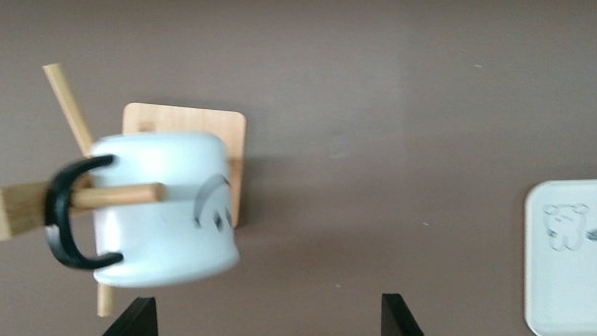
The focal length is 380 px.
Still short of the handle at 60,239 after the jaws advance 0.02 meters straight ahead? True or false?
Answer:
True
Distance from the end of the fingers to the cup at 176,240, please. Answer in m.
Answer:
Approximately 0.089 meters
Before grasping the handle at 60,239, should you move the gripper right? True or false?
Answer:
False
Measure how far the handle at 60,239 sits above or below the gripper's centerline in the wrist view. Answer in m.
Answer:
Up 0.019 meters
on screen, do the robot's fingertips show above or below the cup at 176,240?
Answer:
Below
